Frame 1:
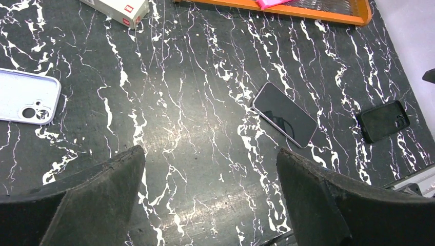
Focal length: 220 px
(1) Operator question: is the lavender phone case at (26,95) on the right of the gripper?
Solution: no
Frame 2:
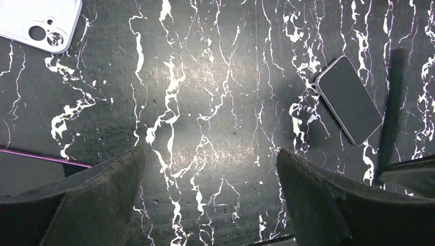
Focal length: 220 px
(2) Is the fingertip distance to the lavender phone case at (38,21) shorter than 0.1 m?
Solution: no
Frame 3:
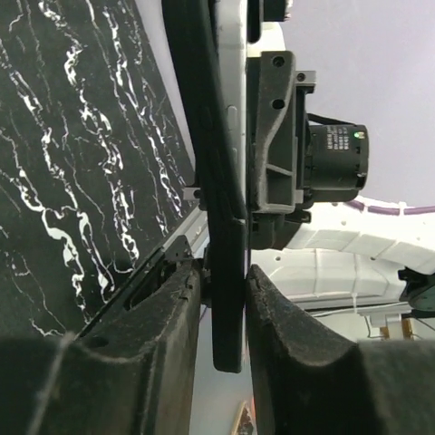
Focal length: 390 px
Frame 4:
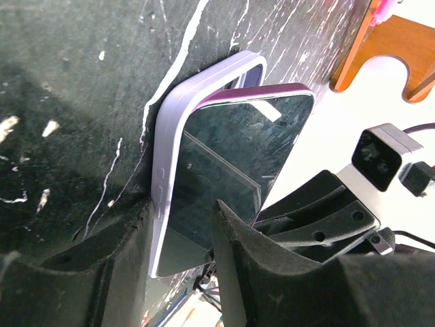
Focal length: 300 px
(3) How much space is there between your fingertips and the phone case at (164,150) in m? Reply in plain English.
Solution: The phone case at (164,150) is 0.040 m away.
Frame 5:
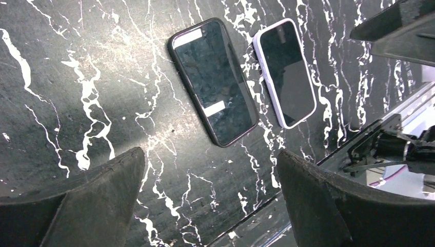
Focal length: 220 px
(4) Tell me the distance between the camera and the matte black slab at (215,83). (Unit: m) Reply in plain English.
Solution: It's 0.271 m away.
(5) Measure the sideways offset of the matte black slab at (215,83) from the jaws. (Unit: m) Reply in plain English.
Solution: 0.005 m right.
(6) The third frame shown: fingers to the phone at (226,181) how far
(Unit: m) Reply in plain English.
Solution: My estimate: 0.043 m.
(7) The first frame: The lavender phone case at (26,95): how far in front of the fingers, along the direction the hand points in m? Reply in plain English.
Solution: Looks like 0.163 m.
